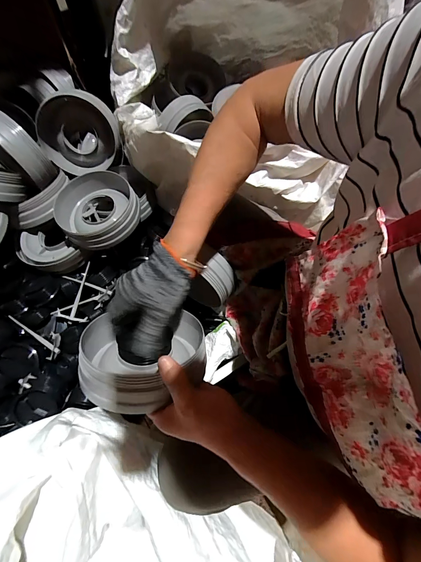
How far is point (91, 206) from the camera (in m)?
0.53
